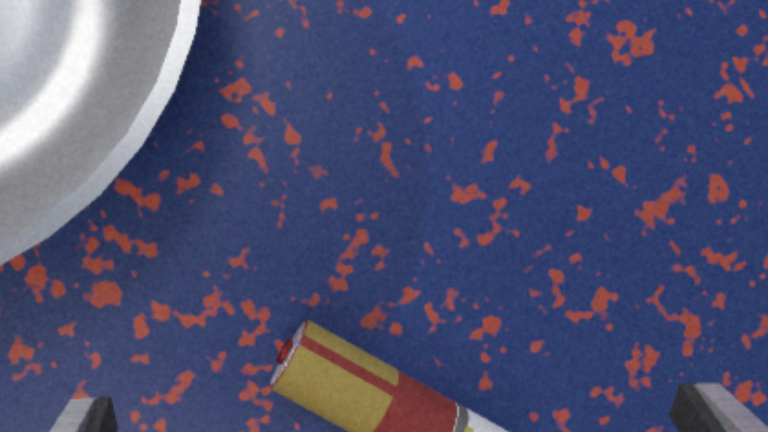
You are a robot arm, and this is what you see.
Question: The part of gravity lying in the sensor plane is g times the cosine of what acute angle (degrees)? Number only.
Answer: 78

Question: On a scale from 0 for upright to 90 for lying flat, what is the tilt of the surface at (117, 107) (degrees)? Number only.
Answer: 40

